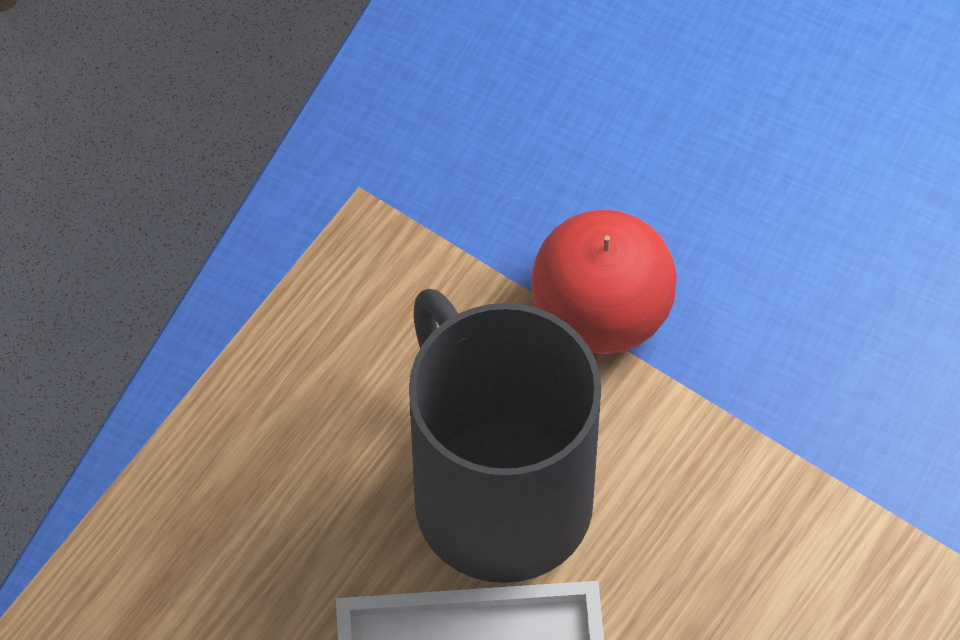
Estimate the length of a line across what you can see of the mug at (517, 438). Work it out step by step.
Actual size: about 8.0 cm
Edges: (411, 432), (597, 443)
Size in pixels = sqrt((597 - 411)^2 + (443 - 432)^2) = 186 px
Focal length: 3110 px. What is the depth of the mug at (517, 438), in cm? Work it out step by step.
Distance = focal length * actual size / size in pixels = 3110 * 8.0 / 186 = 133.8 cm
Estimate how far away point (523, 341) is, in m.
1.362
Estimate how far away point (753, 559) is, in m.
1.407
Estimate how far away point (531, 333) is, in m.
1.353
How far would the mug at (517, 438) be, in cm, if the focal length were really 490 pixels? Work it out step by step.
Distance = focal length * actual size / size in pixels = 490 * 8.0 / 186 = 21.1 cm
